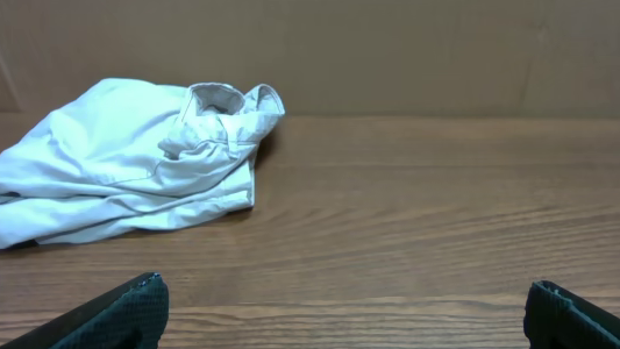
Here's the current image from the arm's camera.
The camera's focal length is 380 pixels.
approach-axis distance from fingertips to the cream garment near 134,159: 0.270 meters
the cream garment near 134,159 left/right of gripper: left
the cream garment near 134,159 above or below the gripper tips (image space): above
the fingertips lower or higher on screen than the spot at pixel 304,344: higher
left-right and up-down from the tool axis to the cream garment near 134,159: 0.216 meters to the left; 0.093 meters down
